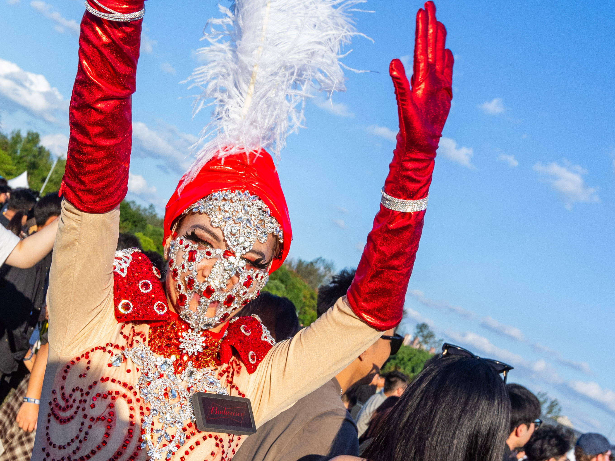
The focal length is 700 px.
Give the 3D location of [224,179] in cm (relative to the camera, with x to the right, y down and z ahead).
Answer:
(-22, -13, 184)

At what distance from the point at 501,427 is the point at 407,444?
290 mm

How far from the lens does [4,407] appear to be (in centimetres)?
462

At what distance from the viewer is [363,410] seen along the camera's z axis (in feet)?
16.4

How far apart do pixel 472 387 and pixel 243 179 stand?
0.94m

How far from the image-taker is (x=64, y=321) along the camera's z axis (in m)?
1.67

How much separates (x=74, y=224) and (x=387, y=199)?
2.53ft

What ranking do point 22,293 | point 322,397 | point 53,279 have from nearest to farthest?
point 53,279
point 322,397
point 22,293

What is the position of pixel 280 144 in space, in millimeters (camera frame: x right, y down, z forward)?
(-82, -238, 2031)

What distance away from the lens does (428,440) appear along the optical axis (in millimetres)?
2077

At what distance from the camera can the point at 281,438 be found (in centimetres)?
265

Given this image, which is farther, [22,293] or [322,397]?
[22,293]

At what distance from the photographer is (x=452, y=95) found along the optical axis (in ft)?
6.16

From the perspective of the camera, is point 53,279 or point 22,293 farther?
point 22,293

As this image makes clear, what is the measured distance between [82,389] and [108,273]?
30cm

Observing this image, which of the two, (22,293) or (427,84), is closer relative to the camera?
(427,84)

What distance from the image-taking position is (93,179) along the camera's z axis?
1518mm

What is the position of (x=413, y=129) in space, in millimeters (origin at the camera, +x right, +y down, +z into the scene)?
(251, -238, 1765)

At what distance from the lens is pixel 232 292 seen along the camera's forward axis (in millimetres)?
1772

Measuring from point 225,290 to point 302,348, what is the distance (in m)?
0.32

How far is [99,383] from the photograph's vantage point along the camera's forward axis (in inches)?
65.9

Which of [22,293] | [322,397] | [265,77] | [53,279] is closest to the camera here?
[53,279]

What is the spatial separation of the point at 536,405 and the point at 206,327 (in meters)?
3.35
